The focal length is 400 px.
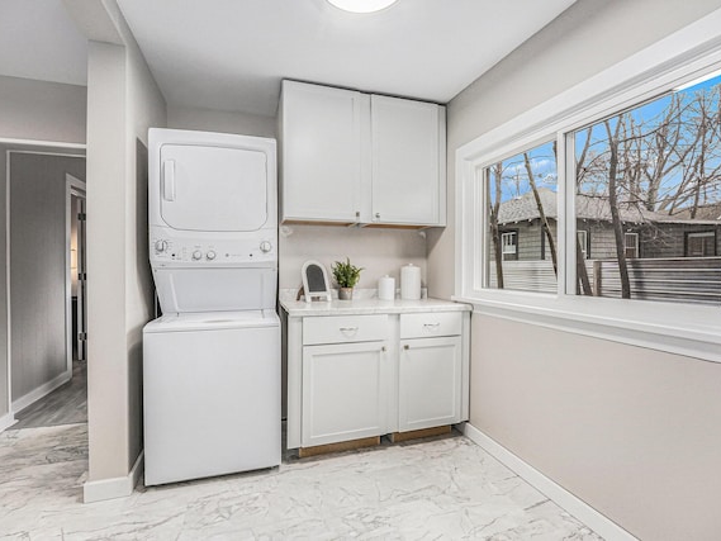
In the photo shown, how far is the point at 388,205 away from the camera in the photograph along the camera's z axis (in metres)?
2.73

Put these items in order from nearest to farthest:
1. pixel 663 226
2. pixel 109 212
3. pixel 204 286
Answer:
pixel 663 226 < pixel 109 212 < pixel 204 286

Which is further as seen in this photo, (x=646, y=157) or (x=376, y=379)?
(x=376, y=379)

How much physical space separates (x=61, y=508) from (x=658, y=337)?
2.62 metres

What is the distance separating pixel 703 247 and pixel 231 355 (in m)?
2.03

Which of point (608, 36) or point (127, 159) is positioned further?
point (127, 159)

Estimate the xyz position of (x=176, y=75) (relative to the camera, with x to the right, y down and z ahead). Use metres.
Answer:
(-1.13, -1.20, 2.46)

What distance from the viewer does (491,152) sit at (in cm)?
245

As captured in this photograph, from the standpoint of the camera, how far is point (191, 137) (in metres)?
2.18

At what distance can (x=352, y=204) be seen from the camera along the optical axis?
8.67 ft

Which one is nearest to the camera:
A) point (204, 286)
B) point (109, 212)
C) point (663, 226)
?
point (663, 226)

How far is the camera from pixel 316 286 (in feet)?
9.24

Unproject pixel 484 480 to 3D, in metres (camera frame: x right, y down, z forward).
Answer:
(0.64, 1.09, 2.08)

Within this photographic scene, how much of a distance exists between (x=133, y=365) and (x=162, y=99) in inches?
71.6

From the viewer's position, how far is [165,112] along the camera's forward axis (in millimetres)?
2839

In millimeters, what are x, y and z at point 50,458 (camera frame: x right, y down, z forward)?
(-1793, 1083, 2309)

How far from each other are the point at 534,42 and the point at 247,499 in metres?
2.66

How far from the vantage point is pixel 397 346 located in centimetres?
245

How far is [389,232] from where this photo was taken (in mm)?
3112

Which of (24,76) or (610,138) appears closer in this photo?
(610,138)

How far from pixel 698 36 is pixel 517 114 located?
890mm

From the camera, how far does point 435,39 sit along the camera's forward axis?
81.4 inches

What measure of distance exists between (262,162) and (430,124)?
1230mm
